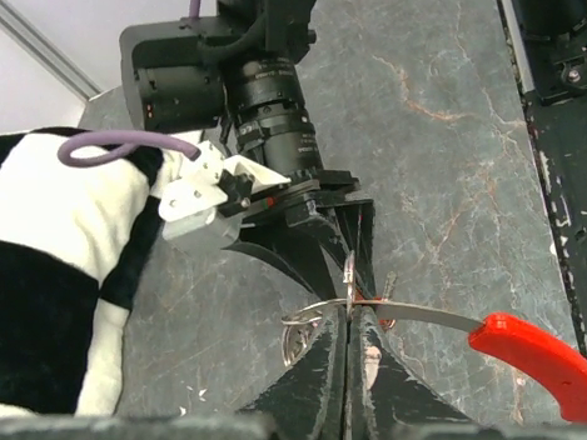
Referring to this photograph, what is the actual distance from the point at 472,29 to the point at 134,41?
400 mm

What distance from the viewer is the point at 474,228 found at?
0.450 meters

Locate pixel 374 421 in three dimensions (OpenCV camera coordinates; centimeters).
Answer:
(1.1, 2.8, 7.4)

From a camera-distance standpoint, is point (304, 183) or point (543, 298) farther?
point (543, 298)

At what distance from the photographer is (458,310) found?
0.415 metres

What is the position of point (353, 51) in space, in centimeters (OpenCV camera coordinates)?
(7.7, -21.1, 68.7)

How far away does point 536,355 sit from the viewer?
0.145m

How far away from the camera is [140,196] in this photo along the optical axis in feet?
2.158

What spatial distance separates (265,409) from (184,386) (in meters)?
0.470

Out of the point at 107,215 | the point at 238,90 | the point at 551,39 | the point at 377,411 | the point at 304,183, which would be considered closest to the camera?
the point at 377,411

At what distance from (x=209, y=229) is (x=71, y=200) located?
1.105 ft

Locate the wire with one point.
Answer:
(297,340)

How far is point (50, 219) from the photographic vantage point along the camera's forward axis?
576 mm

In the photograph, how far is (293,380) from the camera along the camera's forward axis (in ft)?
0.309

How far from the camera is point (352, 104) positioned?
2.069ft

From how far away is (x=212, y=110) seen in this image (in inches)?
14.78

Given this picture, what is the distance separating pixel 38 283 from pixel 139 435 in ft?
1.827

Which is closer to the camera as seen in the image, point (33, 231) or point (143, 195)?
point (33, 231)
